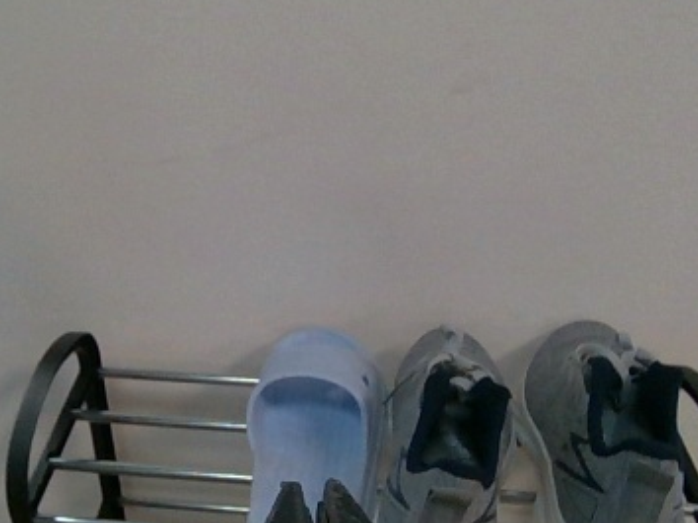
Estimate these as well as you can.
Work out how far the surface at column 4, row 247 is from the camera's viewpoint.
Approximately 63.8 cm.
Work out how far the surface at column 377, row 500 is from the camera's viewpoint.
Approximately 53.1 cm.
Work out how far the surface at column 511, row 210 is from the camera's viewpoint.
Approximately 63.0 cm.
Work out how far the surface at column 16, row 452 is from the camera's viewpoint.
Approximately 50.4 cm.
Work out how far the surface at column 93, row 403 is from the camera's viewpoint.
Approximately 66.3 cm.
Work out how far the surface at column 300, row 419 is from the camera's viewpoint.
Approximately 59.0 cm.
